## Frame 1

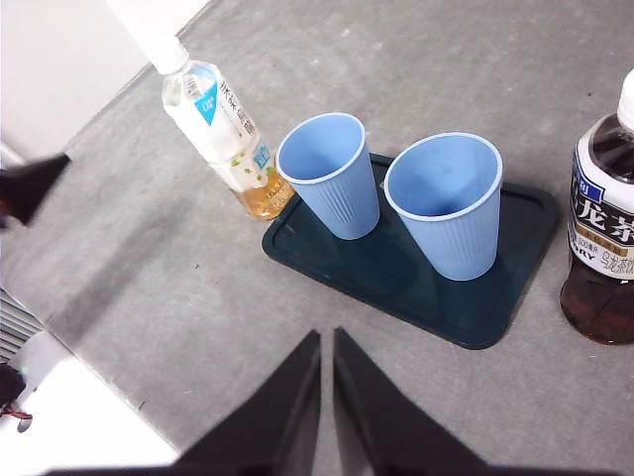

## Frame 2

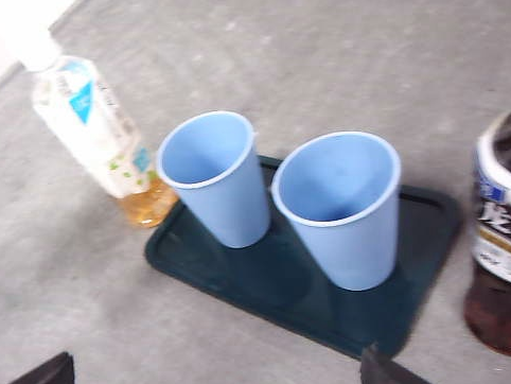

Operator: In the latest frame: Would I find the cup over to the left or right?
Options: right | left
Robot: right
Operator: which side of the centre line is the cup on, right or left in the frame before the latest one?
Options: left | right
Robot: right
